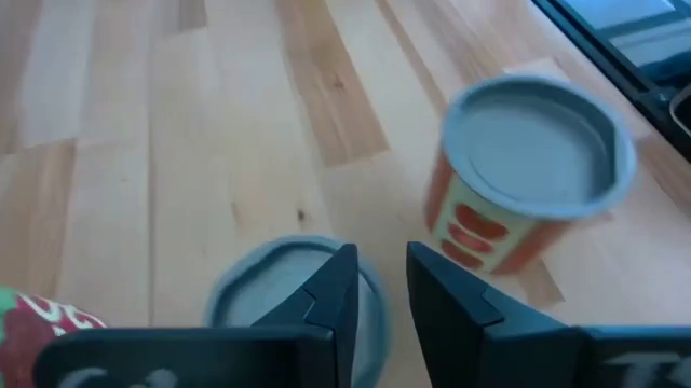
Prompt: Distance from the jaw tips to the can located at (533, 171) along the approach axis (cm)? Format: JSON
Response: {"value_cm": 1.7}

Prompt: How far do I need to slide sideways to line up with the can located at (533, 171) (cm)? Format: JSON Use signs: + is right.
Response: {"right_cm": 5.2}

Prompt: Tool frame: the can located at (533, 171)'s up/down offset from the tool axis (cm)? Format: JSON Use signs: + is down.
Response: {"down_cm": -2.3}

